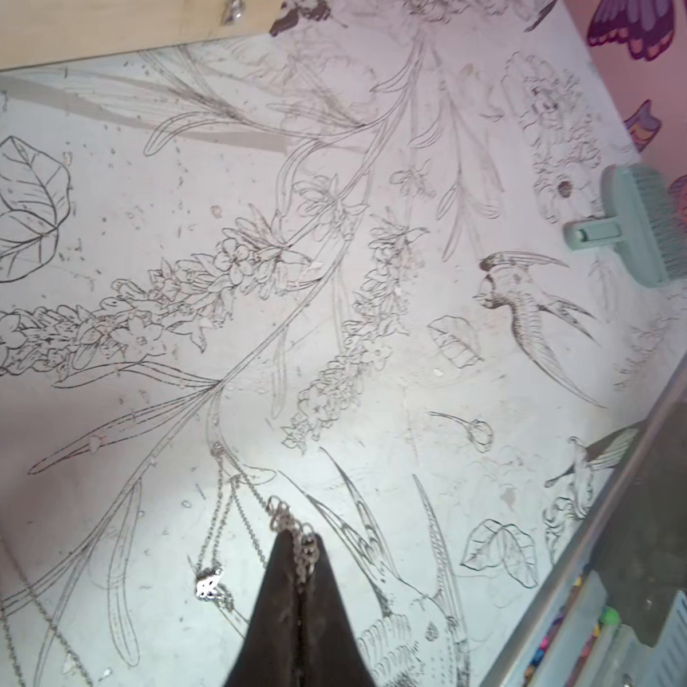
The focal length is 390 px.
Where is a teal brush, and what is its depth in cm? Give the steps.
Pixel: (632, 225)
Edge pixels: (602, 174), (642, 285)
Size in pixels = √((642 - 602)² + (285 - 174)²) = 118 px
Physical size ≈ 11.1 cm
Distance from the camera = focal length × physical size / size in pixels = 390 × 11.1 / 118 = 36.7 cm
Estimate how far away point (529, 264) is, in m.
0.312
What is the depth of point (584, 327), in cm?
32.7
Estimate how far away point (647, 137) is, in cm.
44.6
